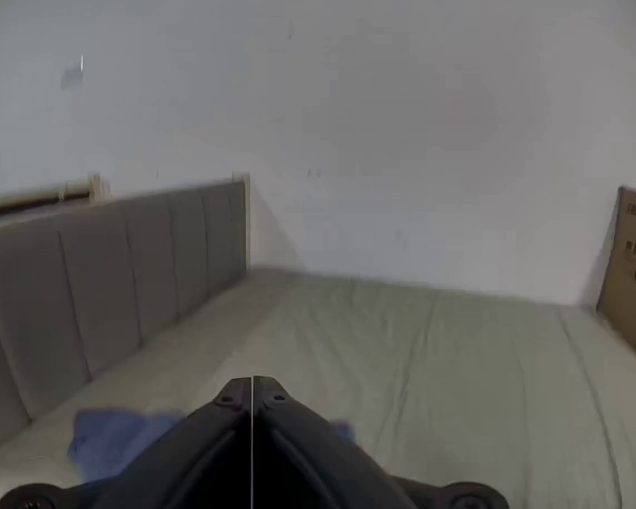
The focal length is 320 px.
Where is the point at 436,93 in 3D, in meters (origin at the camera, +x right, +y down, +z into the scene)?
(0.436, -0.545, 0.977)

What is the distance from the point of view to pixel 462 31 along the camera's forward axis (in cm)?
88.7

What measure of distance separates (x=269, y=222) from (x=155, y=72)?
865mm

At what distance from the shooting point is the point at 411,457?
16.76 inches

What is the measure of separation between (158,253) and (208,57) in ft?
2.981

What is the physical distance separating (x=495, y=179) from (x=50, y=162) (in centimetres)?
227.2

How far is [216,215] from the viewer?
0.936 metres

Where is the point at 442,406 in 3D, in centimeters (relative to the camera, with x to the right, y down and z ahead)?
(24.9, 28.5, 54.2)

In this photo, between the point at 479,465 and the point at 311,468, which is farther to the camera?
the point at 479,465

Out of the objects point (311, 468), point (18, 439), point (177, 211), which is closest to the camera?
point (311, 468)

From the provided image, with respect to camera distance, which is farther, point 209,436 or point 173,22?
point 173,22

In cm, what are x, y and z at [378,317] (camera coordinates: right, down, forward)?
(17.7, 18.0, 89.5)

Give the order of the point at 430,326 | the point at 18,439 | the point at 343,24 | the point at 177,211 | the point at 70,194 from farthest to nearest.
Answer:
the point at 70,194 → the point at 343,24 → the point at 430,326 → the point at 177,211 → the point at 18,439

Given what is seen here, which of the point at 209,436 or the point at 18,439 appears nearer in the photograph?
the point at 209,436

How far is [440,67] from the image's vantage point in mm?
947

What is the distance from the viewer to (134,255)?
0.588m

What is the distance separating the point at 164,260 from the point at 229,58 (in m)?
0.881

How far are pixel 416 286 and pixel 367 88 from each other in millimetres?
726

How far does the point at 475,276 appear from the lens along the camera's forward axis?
43.83 inches

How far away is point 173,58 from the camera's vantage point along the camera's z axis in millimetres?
1094

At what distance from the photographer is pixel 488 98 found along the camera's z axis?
94.0 centimetres

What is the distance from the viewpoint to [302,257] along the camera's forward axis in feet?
4.043

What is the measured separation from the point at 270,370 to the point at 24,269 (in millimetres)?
496
